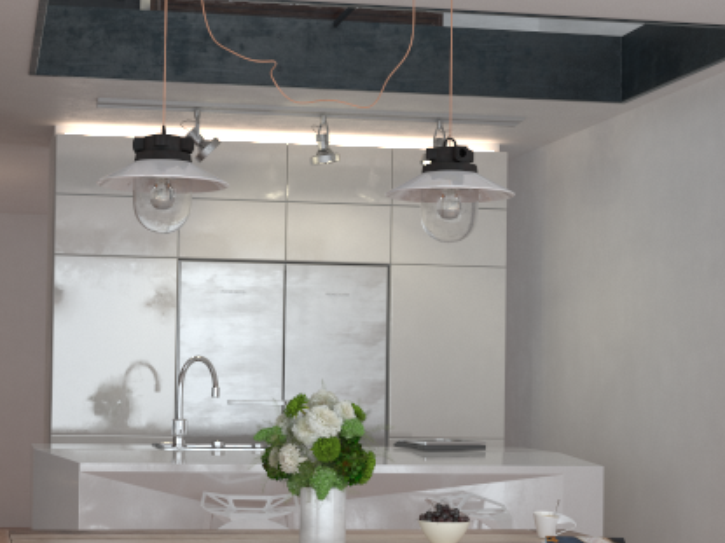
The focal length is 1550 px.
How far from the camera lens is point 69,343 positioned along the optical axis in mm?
7780

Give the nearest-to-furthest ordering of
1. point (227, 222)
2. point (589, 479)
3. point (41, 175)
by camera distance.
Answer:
1. point (589, 479)
2. point (227, 222)
3. point (41, 175)

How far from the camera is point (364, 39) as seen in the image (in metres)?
6.98

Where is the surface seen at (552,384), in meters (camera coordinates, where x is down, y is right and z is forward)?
(0.61, 1.01, 8.35)

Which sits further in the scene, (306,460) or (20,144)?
(20,144)

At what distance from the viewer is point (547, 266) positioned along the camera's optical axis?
8481mm

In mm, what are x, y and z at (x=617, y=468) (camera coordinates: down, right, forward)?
(945, 1213, 7476)

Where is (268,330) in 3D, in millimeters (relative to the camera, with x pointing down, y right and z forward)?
(310, -492, 8041)

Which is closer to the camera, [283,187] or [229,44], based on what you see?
[229,44]

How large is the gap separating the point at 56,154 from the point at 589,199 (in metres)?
2.71

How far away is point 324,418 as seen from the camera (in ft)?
14.0

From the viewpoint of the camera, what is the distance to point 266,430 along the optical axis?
4.30m

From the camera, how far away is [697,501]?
665 cm

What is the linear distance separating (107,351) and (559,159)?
2.60 metres

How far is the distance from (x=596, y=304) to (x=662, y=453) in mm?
1046

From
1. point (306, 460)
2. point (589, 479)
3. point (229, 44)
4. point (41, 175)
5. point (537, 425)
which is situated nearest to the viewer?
point (306, 460)

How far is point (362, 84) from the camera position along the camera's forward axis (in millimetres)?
6963

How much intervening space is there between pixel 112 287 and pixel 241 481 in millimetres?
2112

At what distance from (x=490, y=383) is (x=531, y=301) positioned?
0.65m

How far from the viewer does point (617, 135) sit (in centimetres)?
763

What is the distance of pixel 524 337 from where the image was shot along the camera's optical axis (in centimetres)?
879

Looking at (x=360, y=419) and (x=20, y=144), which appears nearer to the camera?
(x=360, y=419)

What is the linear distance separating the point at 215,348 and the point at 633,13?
323 centimetres
